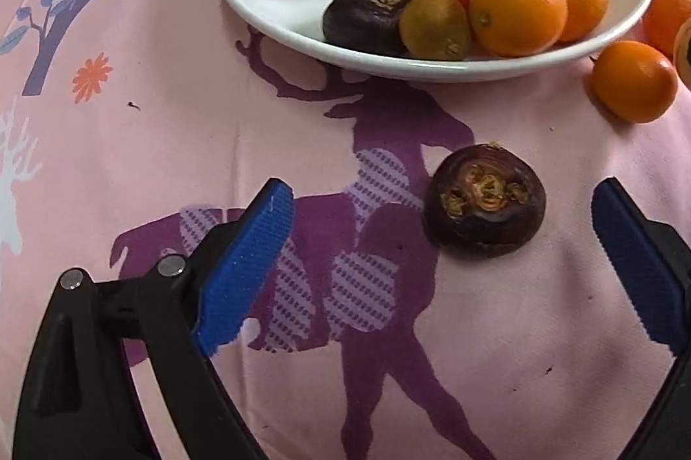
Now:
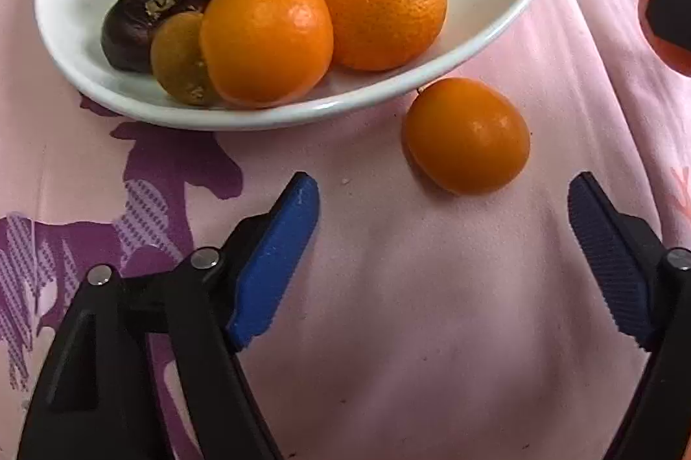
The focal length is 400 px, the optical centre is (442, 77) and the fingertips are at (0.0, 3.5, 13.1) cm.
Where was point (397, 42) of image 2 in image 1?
[592, 14]
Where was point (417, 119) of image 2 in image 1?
[605, 72]
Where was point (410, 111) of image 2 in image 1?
[594, 70]
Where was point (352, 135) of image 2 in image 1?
[547, 96]
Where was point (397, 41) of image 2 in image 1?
[592, 13]
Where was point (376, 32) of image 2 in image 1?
[579, 6]
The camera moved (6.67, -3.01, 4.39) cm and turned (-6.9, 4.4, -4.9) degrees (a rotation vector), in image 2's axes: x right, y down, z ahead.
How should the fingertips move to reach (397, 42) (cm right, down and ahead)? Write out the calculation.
In image 1: (592, 14)
Lens distortion: small
With the camera's turn undone = (592, 14) rotated by (6.9, -4.4, 4.9) degrees = (568, -22)
Parallax in x = 568 − 397 = 171 px
Pixels from centre = 568 − 442 = 126 px
Depth = (focal length × move right − pixels from centre × move ahead) / parallax = (400 × 6.67 − 126 × 4.39) / 171 = (2668 − 553.14) / 171 = 2114.86 / 171 = 12.4 cm
Right of the camera = (x − centre x) × depth / focal length = (397 − 442) × 12.4 / 400 = -1.4 cm
Down from the camera = (y − centre y) × depth / focal length = (42 − 77) × 12.4 / 400 = -1.1 cm
Offset = (right, down, depth) − fingertips = (-1.4, -1.1, 12.4) − (0.0, 3.5, 13.1) = (-1.4, -4.6, -0.7) cm
Is that point where the fingertips would close? no
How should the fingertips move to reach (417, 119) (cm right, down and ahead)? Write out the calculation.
In image 1: (605, 72)
Lens distortion: too large to triangulate
Estimated depth ≈ 12.3 cm
Right of the camera = (x − centre x) × depth / focal length = (417 − 442) × 12.3 / 400 = -0.8 cm
Down from the camera = (y − centre y) × depth / focal length = (119 − 77) × 12.3 / 400 = 1.3 cm
Offset = (right, down, depth) − fingertips = (-0.8, 1.3, 12.3) − (0.0, 3.5, 13.1) = (-0.8, -2.2, -0.8) cm
Is that point where the fingertips would close? no
